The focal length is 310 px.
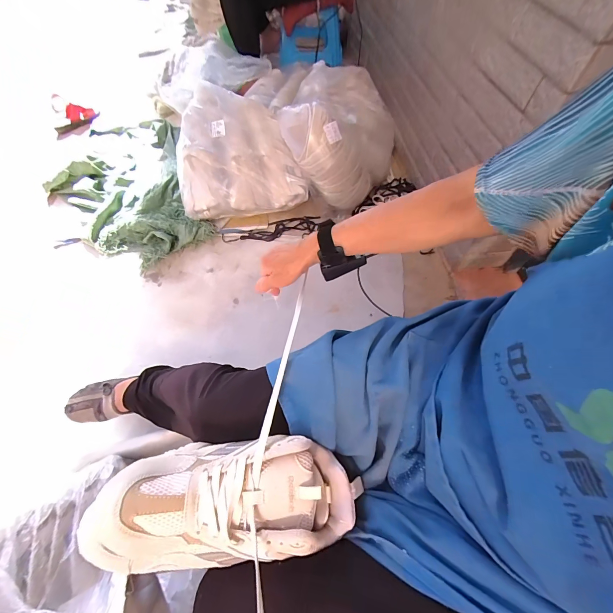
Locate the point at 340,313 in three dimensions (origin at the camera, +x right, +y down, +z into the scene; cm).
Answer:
(9.6, 1.9, 86.4)

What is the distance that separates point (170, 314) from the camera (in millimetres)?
874

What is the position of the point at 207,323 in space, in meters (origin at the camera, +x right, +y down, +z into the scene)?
(-0.276, 0.047, 0.858)

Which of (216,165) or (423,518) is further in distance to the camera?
(216,165)

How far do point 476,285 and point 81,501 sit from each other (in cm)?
102.3

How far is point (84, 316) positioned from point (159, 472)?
2.672 feet

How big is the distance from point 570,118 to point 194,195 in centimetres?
95.6

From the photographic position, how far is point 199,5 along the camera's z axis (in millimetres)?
1400

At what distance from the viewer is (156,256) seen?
94.6 centimetres

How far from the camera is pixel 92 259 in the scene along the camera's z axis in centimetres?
101.2

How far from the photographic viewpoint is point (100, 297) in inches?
37.00

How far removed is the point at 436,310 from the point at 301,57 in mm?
1957

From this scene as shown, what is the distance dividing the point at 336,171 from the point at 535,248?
2.421ft

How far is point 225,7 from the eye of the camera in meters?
1.561

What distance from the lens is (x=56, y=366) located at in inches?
33.11

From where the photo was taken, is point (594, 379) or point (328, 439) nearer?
point (594, 379)

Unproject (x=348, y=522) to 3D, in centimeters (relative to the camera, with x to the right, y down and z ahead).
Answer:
(4.2, 21.7, 31.0)

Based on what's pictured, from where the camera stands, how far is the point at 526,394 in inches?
9.50

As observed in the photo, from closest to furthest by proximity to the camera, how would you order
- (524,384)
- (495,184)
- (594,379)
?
(594,379) → (524,384) → (495,184)

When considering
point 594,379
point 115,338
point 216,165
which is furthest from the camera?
point 216,165

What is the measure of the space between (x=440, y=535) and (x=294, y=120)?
3.487 ft

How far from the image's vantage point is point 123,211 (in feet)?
3.440

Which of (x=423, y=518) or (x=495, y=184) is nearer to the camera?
(x=495, y=184)
